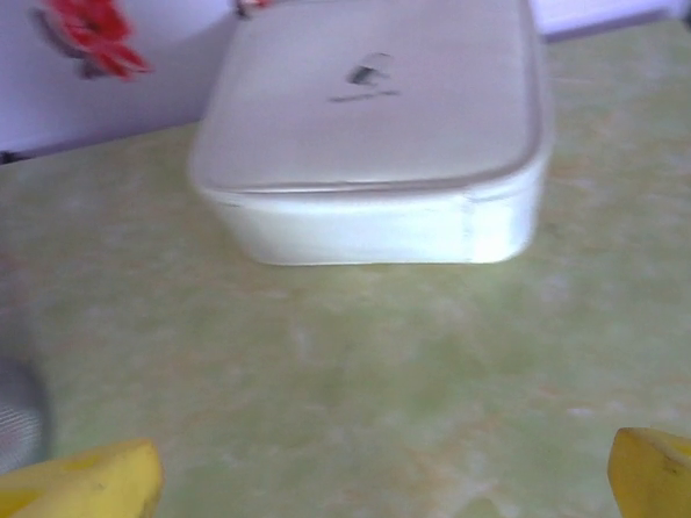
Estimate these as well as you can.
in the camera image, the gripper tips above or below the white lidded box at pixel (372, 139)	Below.
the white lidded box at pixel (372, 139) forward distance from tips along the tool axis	25 cm.
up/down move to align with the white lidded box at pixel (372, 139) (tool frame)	Up: 3 cm.
